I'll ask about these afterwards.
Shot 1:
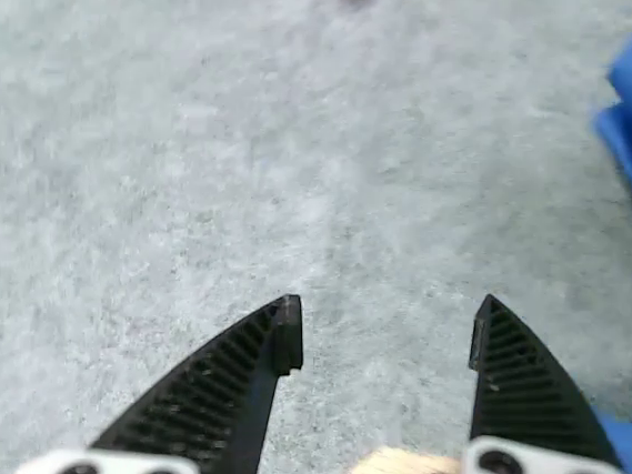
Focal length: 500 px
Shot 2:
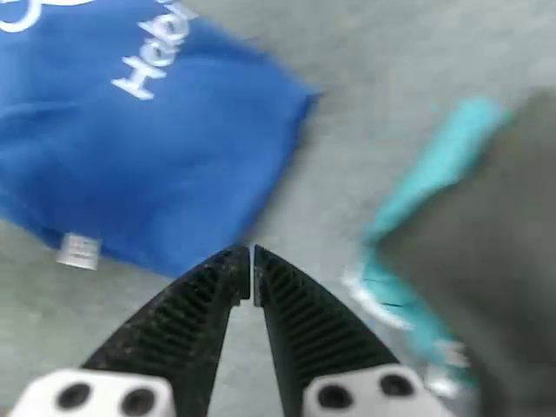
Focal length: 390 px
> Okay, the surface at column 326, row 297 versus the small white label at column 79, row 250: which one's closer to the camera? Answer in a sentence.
Looking at the surface at column 326, row 297 and the small white label at column 79, row 250, what sits nearer the lens is the surface at column 326, row 297.
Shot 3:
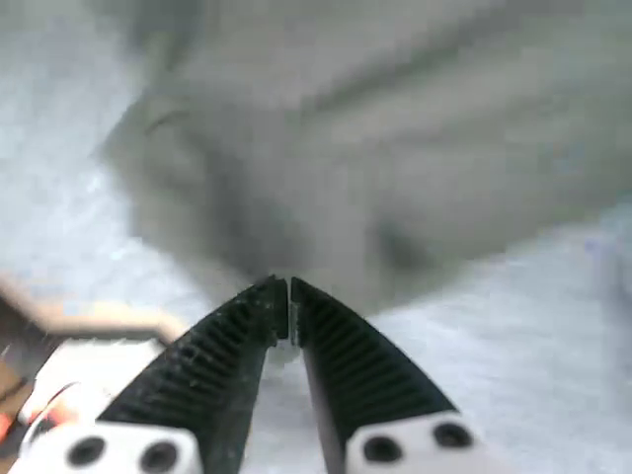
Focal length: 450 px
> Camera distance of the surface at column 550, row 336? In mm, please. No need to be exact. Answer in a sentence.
The surface at column 550, row 336 has a depth from the camera of 196 mm.
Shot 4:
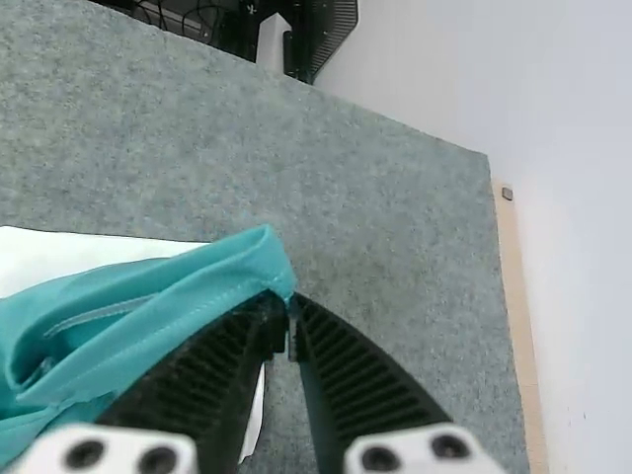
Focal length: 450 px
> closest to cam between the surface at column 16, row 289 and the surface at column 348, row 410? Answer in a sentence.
Weighing the surface at column 16, row 289 against the surface at column 348, row 410 for camera distance, the nearer is the surface at column 348, row 410.
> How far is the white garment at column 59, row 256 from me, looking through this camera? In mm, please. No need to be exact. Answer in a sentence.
The white garment at column 59, row 256 appears at a camera distance of 275 mm.
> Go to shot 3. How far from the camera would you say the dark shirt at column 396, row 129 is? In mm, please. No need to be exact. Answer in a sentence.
In camera coordinates, the dark shirt at column 396, row 129 has a depth of 154 mm.
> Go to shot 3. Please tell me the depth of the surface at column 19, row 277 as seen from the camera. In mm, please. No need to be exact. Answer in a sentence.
Measured from the camera, the surface at column 19, row 277 is 207 mm away.
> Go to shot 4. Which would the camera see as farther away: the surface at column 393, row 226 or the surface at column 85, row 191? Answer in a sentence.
Out of the surface at column 393, row 226 and the surface at column 85, row 191, the one further from the camera is the surface at column 393, row 226.
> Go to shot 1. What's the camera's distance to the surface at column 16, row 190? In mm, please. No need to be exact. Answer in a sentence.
From where the picture was taken, the surface at column 16, row 190 is about 258 mm away.
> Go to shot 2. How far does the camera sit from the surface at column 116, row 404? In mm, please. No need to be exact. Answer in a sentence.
The distance between the lens and the surface at column 116, row 404 is 69 mm.
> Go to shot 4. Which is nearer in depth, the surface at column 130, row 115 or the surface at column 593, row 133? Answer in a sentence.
Comparing the surface at column 130, row 115 with the surface at column 593, row 133, the nearer to the camera is the surface at column 130, row 115.
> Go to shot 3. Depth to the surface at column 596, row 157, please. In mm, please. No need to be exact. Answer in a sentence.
From where the picture was taken, the surface at column 596, row 157 is about 153 mm away.
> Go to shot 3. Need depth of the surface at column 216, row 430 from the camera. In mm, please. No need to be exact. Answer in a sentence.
The z-distance from the camera to the surface at column 216, row 430 is 81 mm.
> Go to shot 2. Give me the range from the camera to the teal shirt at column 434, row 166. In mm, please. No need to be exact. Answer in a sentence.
The teal shirt at column 434, row 166 sits 228 mm from the camera.
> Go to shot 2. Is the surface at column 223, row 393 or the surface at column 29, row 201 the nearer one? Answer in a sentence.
Depth-wise, of the surface at column 223, row 393 and the surface at column 29, row 201, the nearer is the surface at column 29, row 201.
